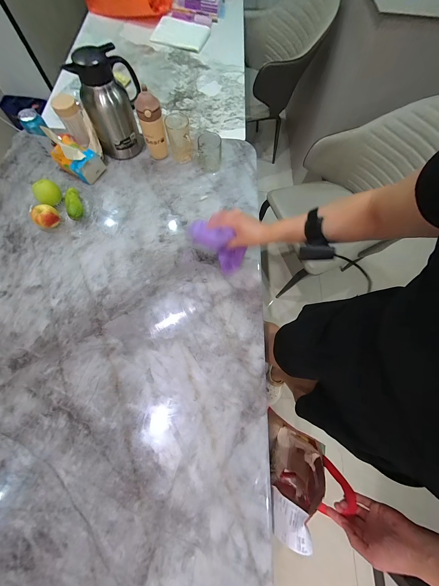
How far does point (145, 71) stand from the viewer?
951 mm

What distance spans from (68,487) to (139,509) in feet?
0.53

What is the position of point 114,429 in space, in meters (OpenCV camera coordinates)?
(-0.248, 0.322, 0.505)

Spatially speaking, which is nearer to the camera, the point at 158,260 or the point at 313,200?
the point at 158,260

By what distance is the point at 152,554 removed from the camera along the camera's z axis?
0.43m

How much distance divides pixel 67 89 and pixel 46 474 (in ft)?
4.05

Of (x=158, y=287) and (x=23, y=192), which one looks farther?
(x=23, y=192)

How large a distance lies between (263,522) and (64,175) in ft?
3.79

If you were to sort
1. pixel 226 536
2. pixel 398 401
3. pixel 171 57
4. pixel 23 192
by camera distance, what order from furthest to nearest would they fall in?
pixel 171 57, pixel 23 192, pixel 226 536, pixel 398 401

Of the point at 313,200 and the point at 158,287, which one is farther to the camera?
the point at 313,200

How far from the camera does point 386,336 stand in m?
0.43

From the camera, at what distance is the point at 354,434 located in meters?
0.40

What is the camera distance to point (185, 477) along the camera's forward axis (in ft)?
1.58

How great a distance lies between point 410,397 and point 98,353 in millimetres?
681

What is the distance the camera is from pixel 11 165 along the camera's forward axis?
0.74 m

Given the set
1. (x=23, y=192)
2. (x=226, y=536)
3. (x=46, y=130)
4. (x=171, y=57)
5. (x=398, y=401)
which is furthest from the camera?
(x=171, y=57)

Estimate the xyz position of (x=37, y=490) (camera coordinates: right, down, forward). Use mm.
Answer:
(-396, 429, 464)

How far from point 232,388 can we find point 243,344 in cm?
11.5

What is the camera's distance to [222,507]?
465 mm

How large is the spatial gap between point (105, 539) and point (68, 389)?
0.32 m

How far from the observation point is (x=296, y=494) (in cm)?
73.5

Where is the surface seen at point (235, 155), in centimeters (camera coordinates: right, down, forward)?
(6.0, -52.7, 81.6)

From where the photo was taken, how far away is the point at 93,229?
2.224ft
